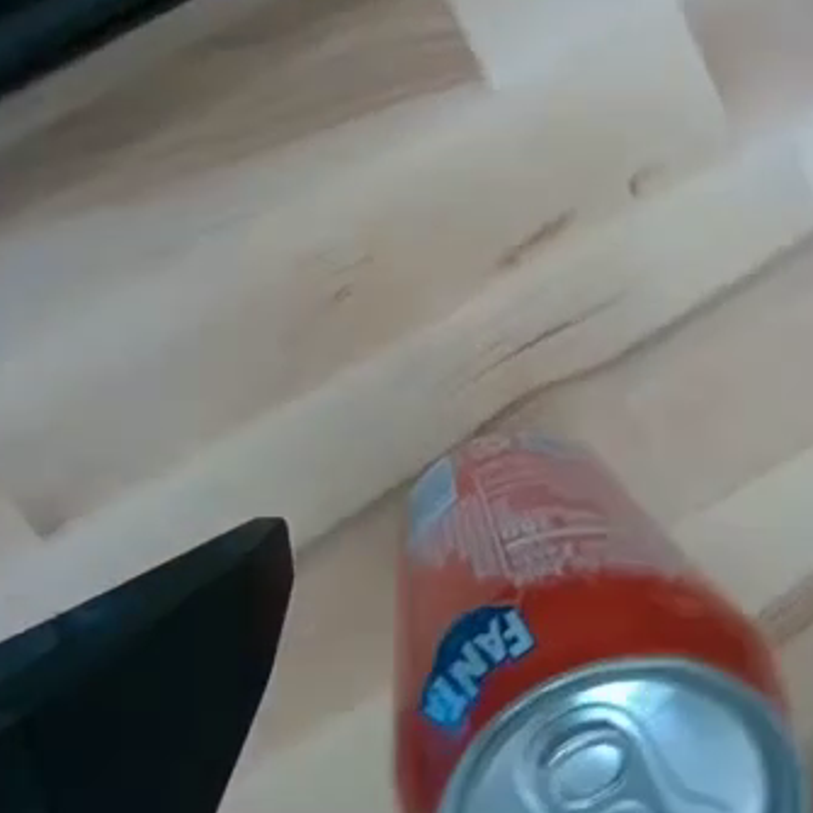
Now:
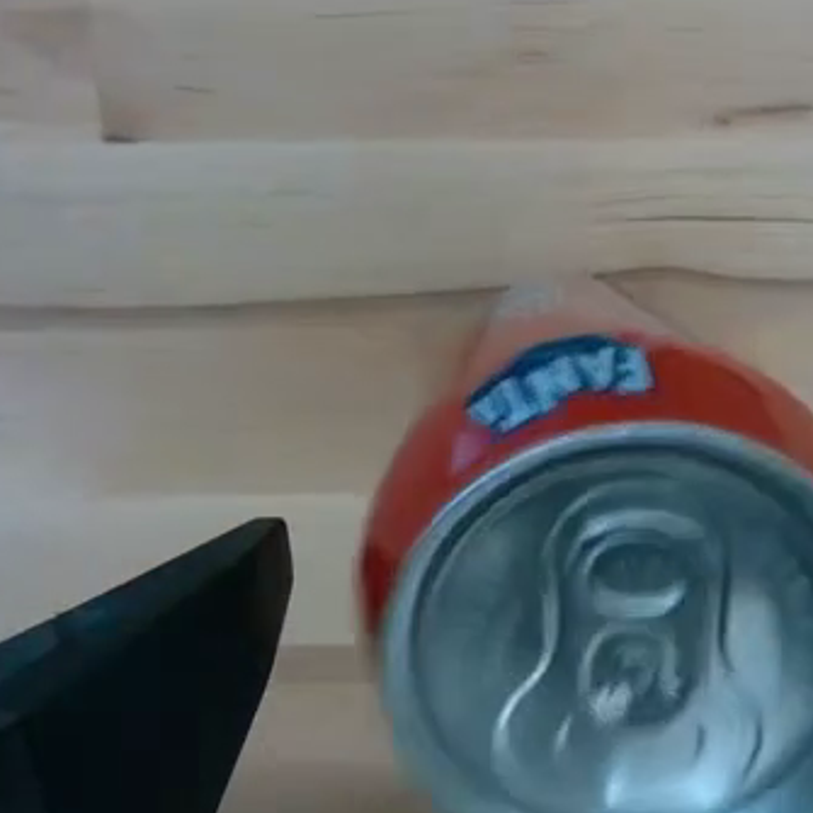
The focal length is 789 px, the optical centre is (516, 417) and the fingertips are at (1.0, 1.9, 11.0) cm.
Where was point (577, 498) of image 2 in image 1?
[523, 742]
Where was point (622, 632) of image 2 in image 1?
out of view
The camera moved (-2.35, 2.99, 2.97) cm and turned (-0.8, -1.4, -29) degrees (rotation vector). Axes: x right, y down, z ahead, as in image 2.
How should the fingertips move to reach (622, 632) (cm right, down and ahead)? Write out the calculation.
In image 1: out of view, so can't triangulate
Depth: about 9.2 cm
Right of the camera = (x - centre x) * depth / focal length = (622 - 516) * 9.2 / 789 = 1.2 cm
Down from the camera = (y - centre y) * depth / focal length = (632 - 417) * 9.2 / 789 = 2.5 cm
Offset = (right, down, depth) - fingertips = (1.2, 2.5, 9.2) - (1.0, 1.9, 11.0) = (0.2, 0.6, -1.8) cm
If I closed now, would that point be between the fingertips? yes
